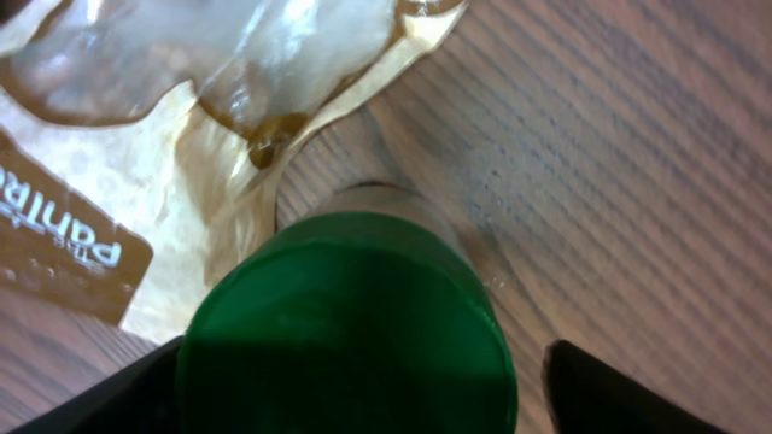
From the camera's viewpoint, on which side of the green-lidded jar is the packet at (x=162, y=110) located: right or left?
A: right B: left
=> B
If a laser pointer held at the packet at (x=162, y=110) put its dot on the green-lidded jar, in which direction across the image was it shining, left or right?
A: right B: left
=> A
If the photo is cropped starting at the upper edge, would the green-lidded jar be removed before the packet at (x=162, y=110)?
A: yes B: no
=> B
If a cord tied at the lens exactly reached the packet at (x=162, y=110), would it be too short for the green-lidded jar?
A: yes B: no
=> B
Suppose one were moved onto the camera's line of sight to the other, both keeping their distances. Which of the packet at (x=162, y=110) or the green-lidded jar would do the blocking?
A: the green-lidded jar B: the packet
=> A
